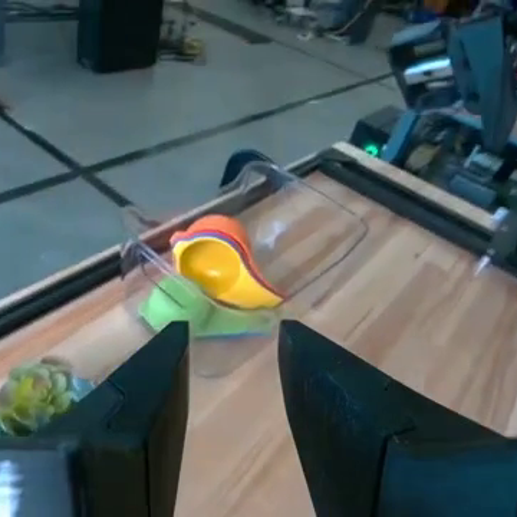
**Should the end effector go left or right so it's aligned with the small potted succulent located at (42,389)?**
left

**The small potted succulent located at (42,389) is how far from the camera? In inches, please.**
12

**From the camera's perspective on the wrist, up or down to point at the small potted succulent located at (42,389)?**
down

